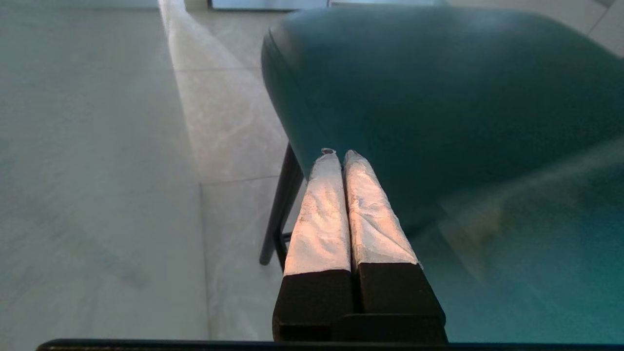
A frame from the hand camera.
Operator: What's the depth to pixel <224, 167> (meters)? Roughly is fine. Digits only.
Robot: 1.02
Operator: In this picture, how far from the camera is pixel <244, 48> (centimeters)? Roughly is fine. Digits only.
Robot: 152
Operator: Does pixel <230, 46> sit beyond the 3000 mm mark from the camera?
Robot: no
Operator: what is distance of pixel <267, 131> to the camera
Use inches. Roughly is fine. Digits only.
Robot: 46
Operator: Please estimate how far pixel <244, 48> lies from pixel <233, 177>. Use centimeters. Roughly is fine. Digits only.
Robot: 82
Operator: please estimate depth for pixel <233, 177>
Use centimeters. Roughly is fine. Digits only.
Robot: 100
